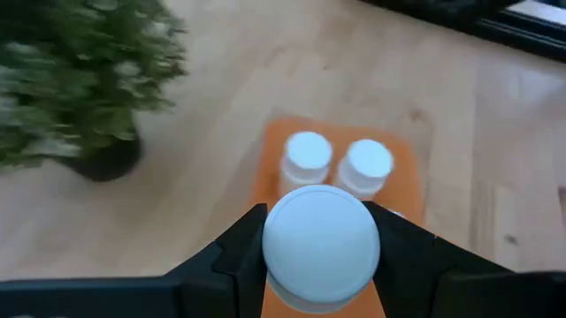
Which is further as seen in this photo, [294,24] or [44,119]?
[294,24]

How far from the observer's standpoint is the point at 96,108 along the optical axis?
5.92 inches

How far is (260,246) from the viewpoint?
0.273 ft

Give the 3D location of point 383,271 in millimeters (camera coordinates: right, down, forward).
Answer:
(29, 32, 84)

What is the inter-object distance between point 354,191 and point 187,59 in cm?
27.5

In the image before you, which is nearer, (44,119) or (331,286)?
(331,286)

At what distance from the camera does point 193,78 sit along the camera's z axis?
1.154 feet

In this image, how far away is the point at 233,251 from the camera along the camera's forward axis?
2.70 inches

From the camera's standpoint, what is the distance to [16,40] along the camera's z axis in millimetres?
124

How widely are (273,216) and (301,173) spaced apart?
0.14 metres

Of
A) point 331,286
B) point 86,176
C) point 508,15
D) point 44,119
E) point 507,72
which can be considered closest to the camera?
point 331,286

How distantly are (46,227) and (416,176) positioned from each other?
35.6 centimetres

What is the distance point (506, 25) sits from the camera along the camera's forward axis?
0.45m

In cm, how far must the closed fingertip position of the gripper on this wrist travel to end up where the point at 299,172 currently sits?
11.5

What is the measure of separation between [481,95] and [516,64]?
0.363ft

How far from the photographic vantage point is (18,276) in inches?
8.84

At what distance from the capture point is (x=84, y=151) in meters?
0.15

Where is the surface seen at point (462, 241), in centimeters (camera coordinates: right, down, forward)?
(16.9, 7.6, 27.1)

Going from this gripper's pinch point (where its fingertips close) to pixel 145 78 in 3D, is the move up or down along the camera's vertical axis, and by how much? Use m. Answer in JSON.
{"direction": "up", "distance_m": 0.070}

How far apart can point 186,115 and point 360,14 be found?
327 mm

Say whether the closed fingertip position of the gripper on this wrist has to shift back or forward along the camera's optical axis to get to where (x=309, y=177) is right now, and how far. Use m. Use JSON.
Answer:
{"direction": "forward", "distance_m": 0.118}

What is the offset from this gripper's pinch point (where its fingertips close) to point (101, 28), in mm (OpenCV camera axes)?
(-103, -86, 33)

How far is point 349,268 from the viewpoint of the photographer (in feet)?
0.27

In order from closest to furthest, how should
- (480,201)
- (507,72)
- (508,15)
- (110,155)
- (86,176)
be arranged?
(110,155) → (86,176) → (480,201) → (507,72) → (508,15)

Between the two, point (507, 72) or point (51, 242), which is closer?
point (51, 242)

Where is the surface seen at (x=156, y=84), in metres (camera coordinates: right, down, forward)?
(-0.082, -0.050, 0.182)

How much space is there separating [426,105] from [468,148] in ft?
0.24
